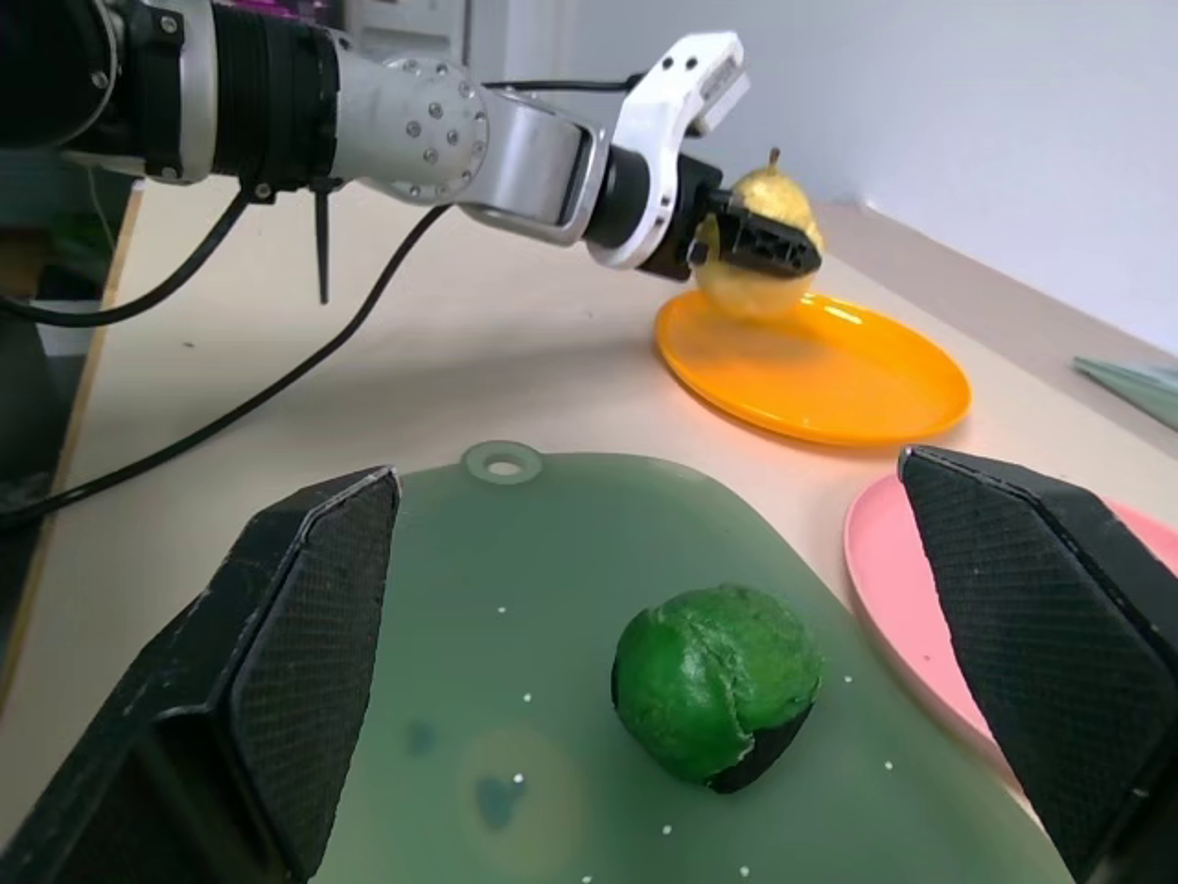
Tell me how wide the green ball is. Reply in plain English.

About 5.9 cm, judging by the image.

